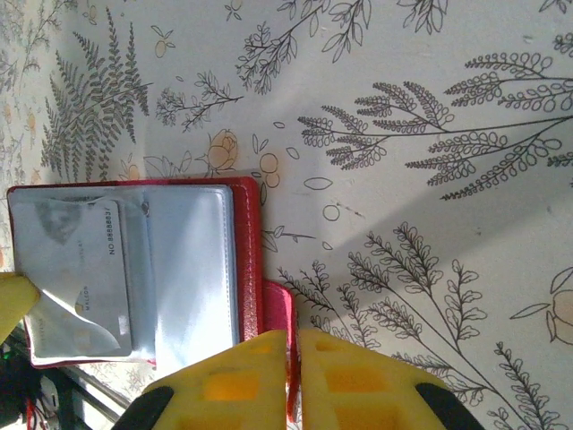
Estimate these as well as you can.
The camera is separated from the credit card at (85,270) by 17.6 cm.
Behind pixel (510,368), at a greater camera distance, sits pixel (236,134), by 5.1 cm.
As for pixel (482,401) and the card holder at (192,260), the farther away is the card holder at (192,260).
